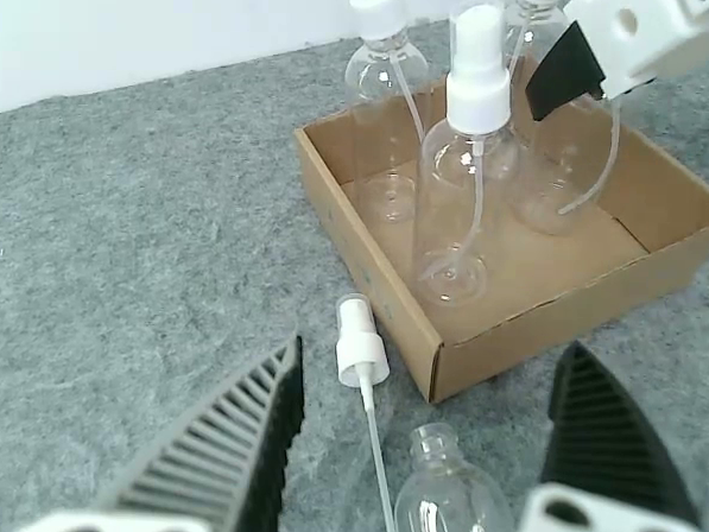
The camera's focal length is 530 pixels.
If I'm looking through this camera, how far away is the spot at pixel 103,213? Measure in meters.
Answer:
The depth is 0.389 m.
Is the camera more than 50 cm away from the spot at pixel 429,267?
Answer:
No
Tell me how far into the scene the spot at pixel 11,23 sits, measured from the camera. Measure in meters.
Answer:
0.437 m, roughly.
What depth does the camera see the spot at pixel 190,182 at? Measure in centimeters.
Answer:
The camera is 40.0 cm from the spot at pixel 190,182.
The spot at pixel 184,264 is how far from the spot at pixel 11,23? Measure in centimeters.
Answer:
roughly 27.0 cm
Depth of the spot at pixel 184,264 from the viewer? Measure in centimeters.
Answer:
That's 35.5 cm.
